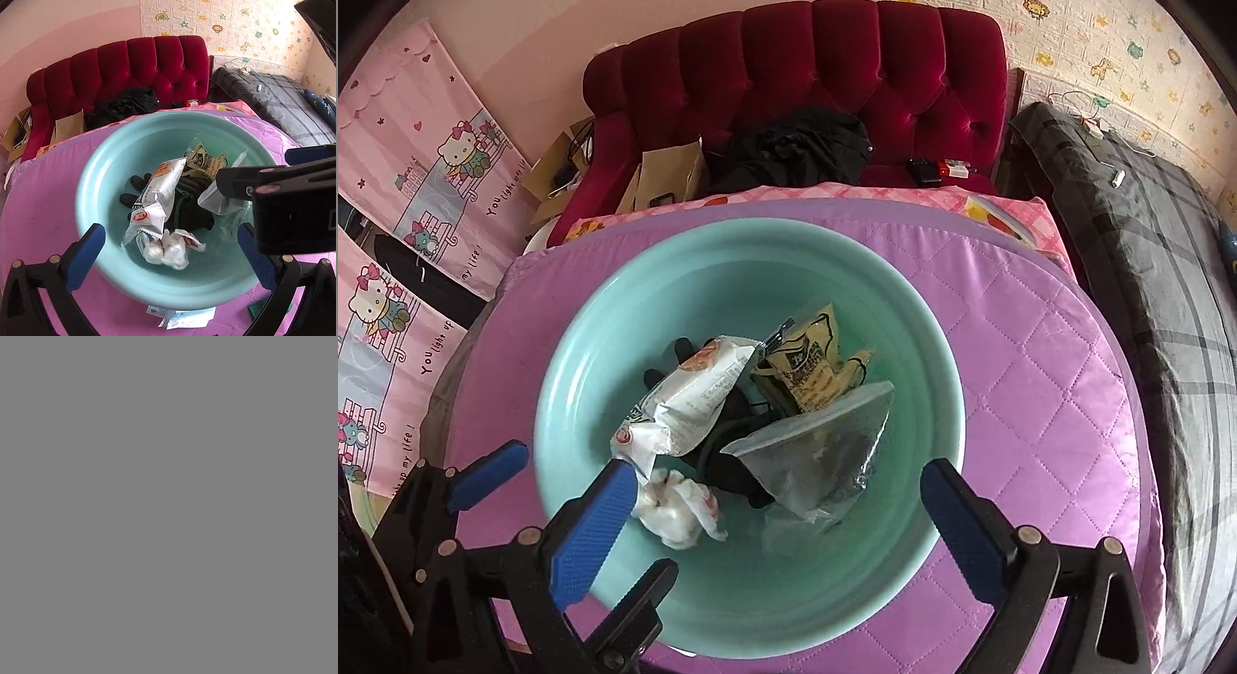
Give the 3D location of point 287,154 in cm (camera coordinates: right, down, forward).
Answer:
(13.0, -1.7, 13.7)

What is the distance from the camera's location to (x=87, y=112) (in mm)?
851

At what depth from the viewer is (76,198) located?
164 mm

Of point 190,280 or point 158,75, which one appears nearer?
point 190,280

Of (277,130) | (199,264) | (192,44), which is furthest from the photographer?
(192,44)

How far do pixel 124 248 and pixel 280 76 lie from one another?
1958 millimetres

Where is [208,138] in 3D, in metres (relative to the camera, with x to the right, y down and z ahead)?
(0.068, -0.050, 0.258)

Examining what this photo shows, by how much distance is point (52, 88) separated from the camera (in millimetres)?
705

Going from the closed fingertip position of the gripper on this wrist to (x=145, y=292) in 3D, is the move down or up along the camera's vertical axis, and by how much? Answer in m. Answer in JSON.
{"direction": "down", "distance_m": 0.068}

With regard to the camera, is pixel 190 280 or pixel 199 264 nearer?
pixel 190 280

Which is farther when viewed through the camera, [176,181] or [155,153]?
[155,153]

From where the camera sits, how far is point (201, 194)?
19.7 cm

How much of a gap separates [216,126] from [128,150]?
0.477 ft

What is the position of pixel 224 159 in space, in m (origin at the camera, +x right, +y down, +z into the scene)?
(0.090, -0.013, 0.241)

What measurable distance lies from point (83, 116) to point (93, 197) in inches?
33.50

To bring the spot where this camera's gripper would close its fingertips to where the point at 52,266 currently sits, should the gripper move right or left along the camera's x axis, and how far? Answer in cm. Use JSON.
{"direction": "left", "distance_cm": 6.3}

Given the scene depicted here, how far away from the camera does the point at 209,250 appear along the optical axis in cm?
20.4

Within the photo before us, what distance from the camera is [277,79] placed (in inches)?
44.46

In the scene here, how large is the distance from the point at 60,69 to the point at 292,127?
1442 millimetres

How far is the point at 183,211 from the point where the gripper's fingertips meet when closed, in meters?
0.08

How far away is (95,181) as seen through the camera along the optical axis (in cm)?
19.4

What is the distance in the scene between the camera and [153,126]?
0.25m

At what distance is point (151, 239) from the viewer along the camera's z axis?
174 millimetres

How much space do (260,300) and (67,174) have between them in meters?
0.43

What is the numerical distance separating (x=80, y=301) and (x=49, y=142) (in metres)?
0.87

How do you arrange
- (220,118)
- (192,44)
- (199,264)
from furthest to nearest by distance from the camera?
1. (192,44)
2. (220,118)
3. (199,264)

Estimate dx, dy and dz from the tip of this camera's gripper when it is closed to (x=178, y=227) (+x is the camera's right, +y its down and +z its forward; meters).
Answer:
(0.012, 0.037, 0.076)
